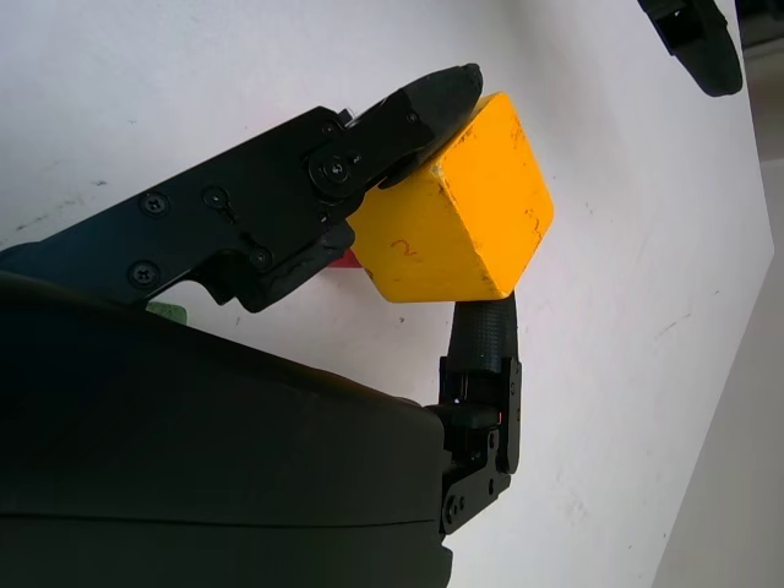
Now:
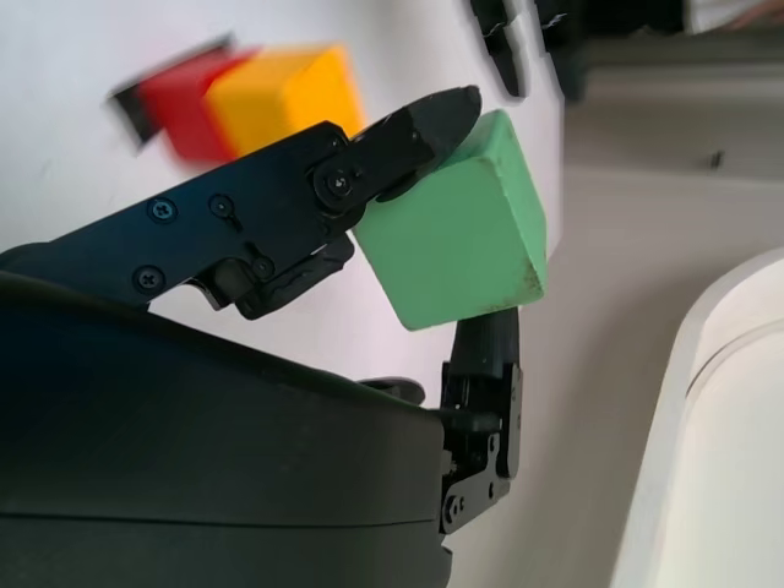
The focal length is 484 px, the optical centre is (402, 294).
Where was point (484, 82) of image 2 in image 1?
[649, 85]
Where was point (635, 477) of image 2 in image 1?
out of view
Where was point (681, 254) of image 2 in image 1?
out of view
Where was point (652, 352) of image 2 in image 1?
out of view
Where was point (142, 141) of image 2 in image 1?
hidden
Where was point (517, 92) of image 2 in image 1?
[724, 80]
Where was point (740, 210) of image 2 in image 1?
out of view
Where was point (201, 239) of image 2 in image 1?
on the gripper
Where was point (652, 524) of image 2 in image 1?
out of view
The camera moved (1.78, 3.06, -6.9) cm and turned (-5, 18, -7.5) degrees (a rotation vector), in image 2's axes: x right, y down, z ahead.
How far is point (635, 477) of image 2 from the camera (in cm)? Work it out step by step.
Match in image 1: out of view, so can't triangulate
Estimated depth ≈ 71.6 cm
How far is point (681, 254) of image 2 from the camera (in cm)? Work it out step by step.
Match in image 1: out of view, so can't triangulate
Estimated depth ≈ 98.2 cm
